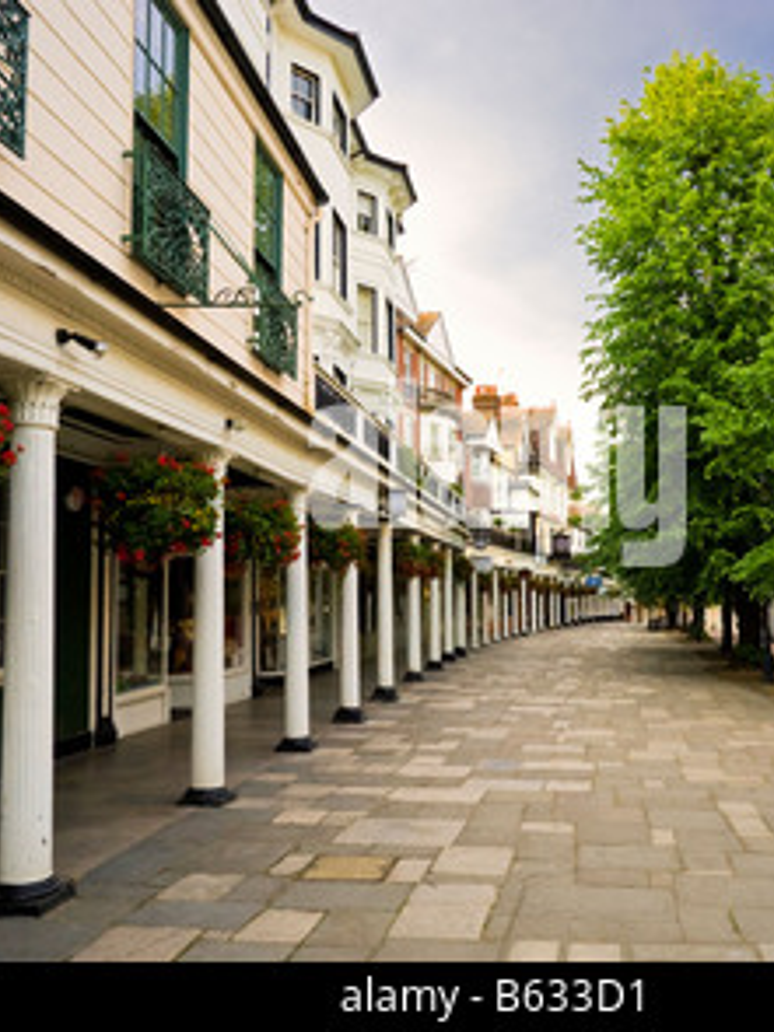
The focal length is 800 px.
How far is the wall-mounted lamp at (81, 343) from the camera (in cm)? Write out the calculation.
Edges: (54, 335), (107, 349)
Real size ≈ 34.7 cm
Size in the image = √((107 - 54)² + (349 - 335)²) = 55 px
Distance from the camera = focal length × real size / size in the image = 800 × 34.7 / 55 = 504.7 cm
